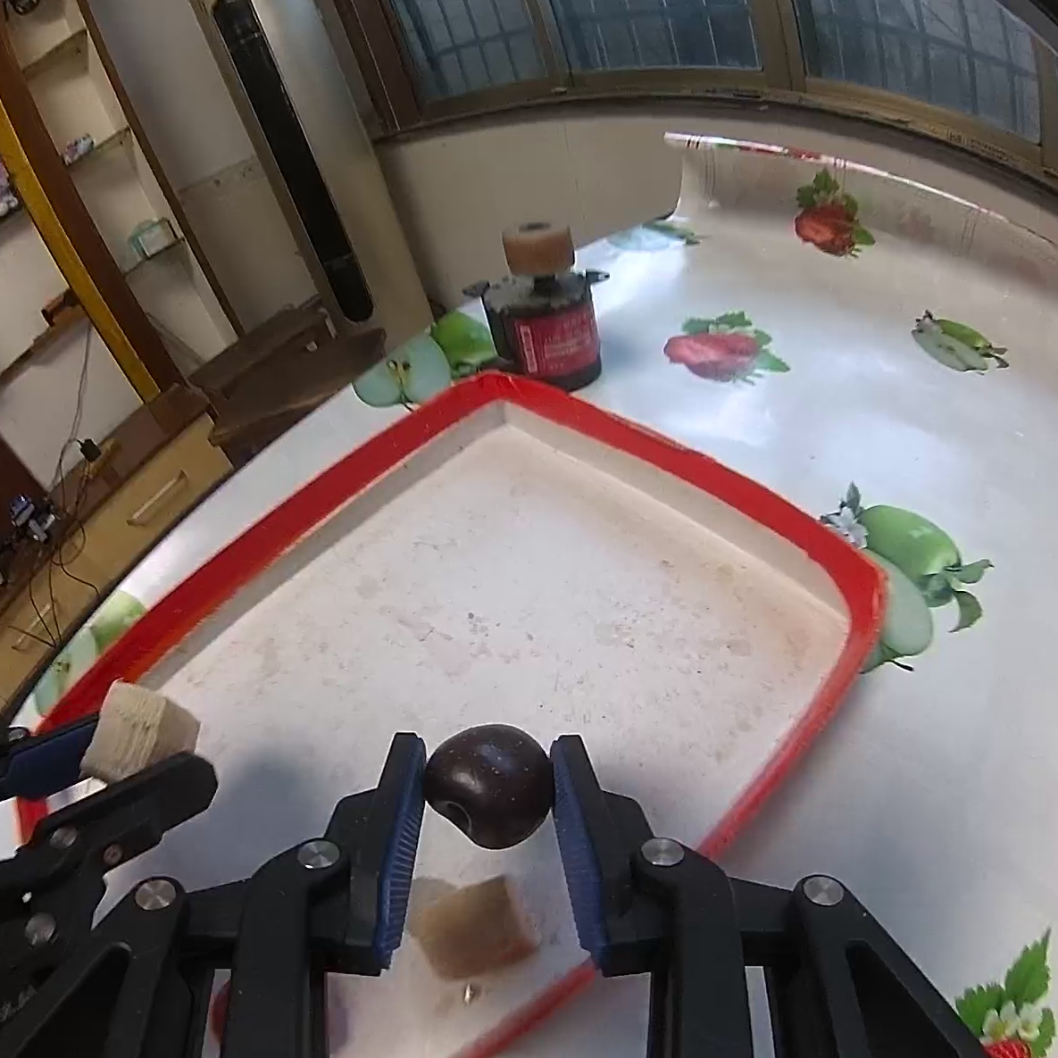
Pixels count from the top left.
Would a student be correct in claiming the camera is closer to the dark plum-like fruit at (493, 781) than to the green fruit at (900, 536)?
yes
If the camera turned toward the green fruit at (900, 536) and badly overshot, from which edge of the view would the green fruit at (900, 536) leave, right or left?
left
Which half of the photo should I crop off to keep the green fruit at (900, 536), left or right?
left
Reading the picture downward from its upper edge, which comes last, the dark plum-like fruit at (493, 781) or the green fruit at (900, 536)?
the dark plum-like fruit
If this scene were split into depth-ordered layers for compositing, would the layer for the dark plum-like fruit at (493, 781) sit below the layer for the green fruit at (900, 536)?
no
